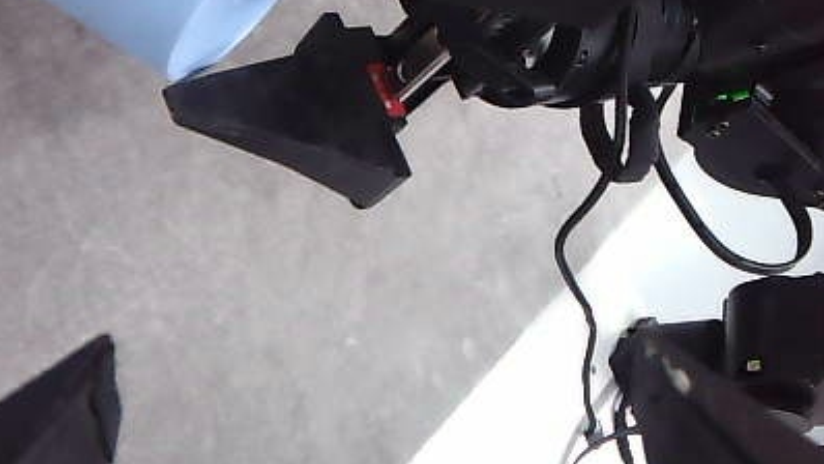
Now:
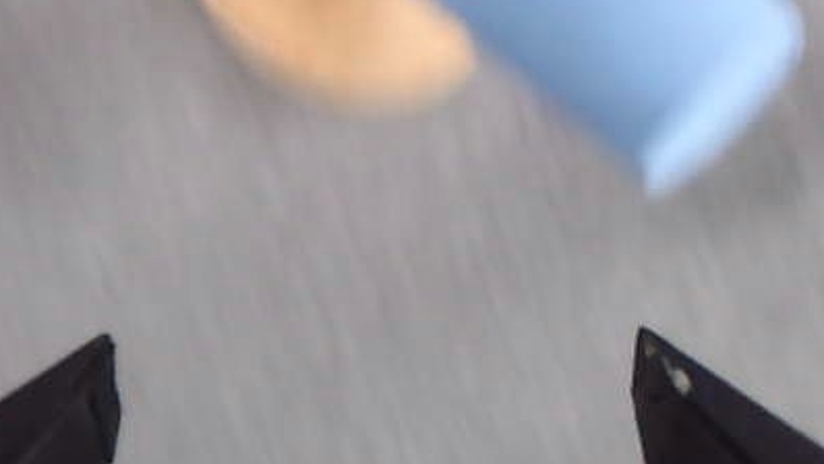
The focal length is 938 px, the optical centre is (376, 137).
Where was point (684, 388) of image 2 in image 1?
on the gripper
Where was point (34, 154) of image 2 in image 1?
out of view
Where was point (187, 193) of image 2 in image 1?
out of view
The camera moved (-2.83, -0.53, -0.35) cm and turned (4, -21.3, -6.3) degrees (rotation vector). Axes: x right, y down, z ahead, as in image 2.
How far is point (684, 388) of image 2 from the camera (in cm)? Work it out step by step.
Same point in image 1: it moves with the camera, so can't triangulate
Depth: about 11.1 cm
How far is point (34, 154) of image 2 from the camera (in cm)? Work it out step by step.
Same point in image 1: out of view, so can't triangulate
Depth: about 33.7 cm
